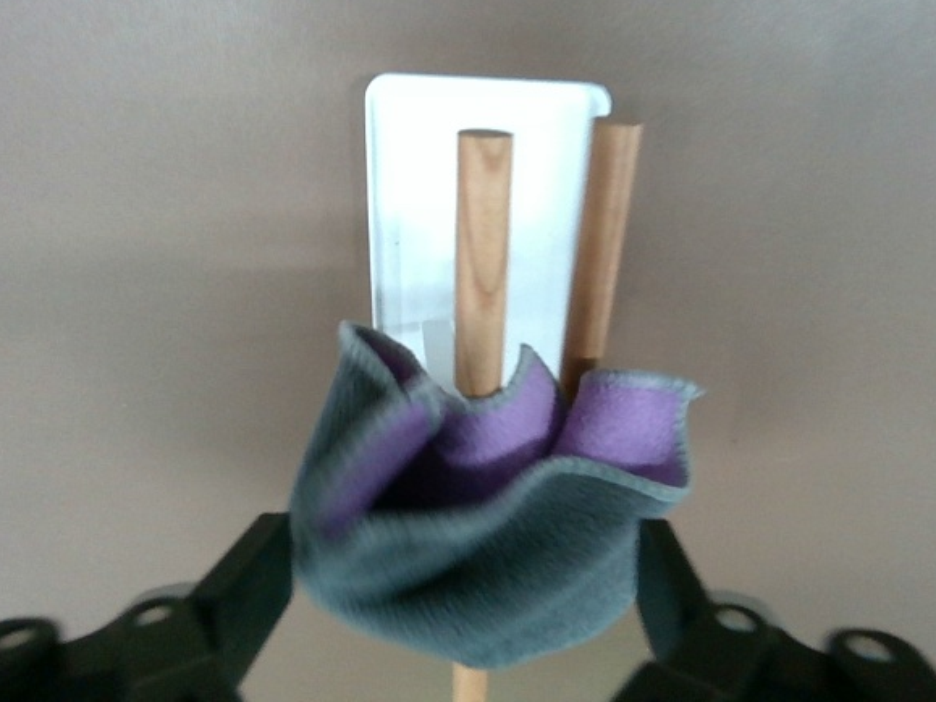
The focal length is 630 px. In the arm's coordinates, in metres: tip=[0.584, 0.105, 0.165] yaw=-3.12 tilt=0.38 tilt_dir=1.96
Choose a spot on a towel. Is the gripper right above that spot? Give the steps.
Towel: pixel (487, 555)
Where the gripper would land: (460, 502)
Offset right in the picture ≈ 0.007 m
Offset up in the picture ≈ -0.018 m
Picture right, in the arm's axes = (cos(yaw), sin(yaw)) = (cos(-3.12), sin(-3.12)) = (-1.000, -0.022)
Picture up, in the arm's axes = (-sin(yaw), cos(yaw)) = (0.022, -1.000)
Move = offset right × picture right + offset up × picture up = 0.007 × (-1.000, -0.022) + (-0.018) × (0.022, -1.000) = (-0.007, 0.018) m
Goal = tip + move = (0.584, 0.105) + (-0.007, 0.018) = (0.577, 0.123) m
Length of the move = √((-0.007)² + 0.018²) = 0.019 m
Lined up (within 0.02 m)? 0.019 < 0.02, so yes
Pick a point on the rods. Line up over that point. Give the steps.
Rods: pixel (484, 249)
Where the gripper would land: (460, 502)
Offset right in the picture ≈ 0.011 m
Offset up in the picture ≈ 0.071 m
Picture right, in the arm's axes = (cos(yaw), sin(yaw)) = (cos(-3.12), sin(-3.12)) = (-1.000, -0.022)
Picture up, in the arm's axes = (-sin(yaw), cos(yaw)) = (0.022, -1.000)
Move = offset right × picture right + offset up × picture up = 0.011 × (-1.000, -0.022) + 0.071 × (0.022, -1.000) = (-0.009, -0.071) m
Goal = tip + move = (0.584, 0.105) + (-0.009, -0.071) = (0.575, 0.034) m
Length of the move = √((-0.009)² + (-0.071)²) = 0.072 m
Lined up already (within 0.02 m)? 0.072 ≥ 0.02, so no
